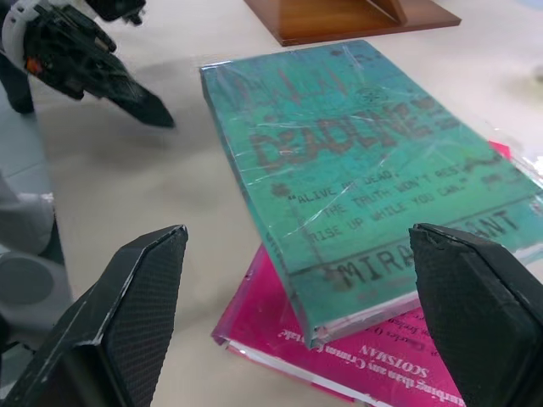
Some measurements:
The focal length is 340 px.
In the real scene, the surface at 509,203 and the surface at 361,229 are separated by 0.090m, point to point.
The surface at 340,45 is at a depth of 0.307m.
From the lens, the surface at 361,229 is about 0.178m away.
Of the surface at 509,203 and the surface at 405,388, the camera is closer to the surface at 405,388.
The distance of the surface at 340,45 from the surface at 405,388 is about 0.279m.
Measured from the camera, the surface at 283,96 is 0.259m away.
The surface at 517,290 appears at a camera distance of 0.062m.
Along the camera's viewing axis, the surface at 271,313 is 0.173m out.
